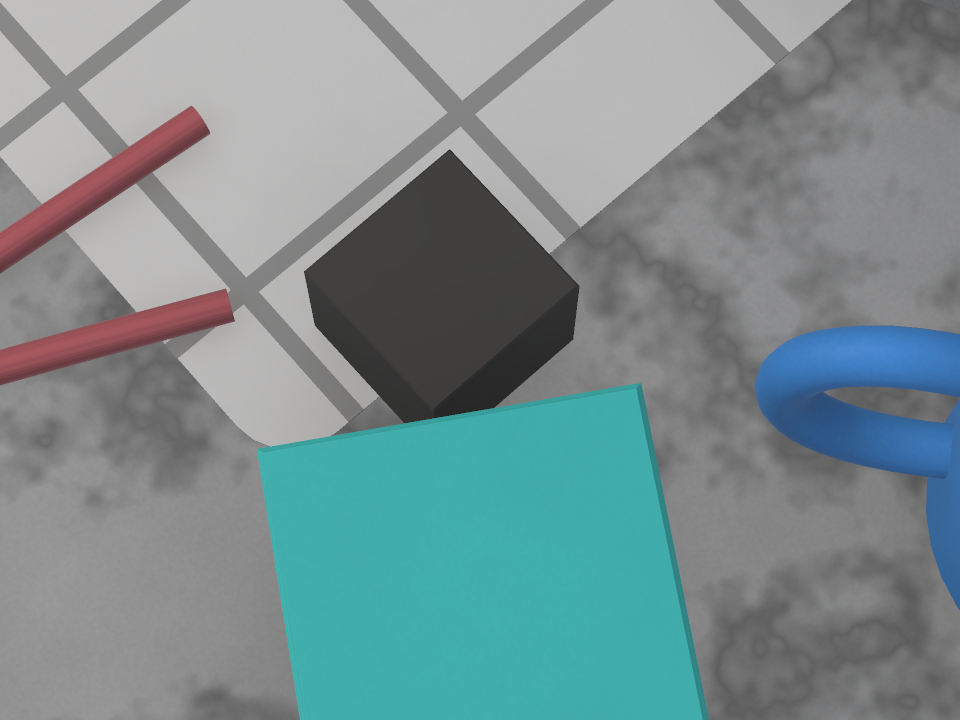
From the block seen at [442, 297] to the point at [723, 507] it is 6.9 centimeters.
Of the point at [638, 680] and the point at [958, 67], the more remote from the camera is the point at [958, 67].
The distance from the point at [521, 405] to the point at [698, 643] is 7.6 centimeters.
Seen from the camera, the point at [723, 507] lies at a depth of 50.1 centimeters.
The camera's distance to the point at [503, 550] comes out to 43.4 centimeters.
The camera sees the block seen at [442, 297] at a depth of 47.6 centimeters.
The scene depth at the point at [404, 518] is 43.6 centimeters.
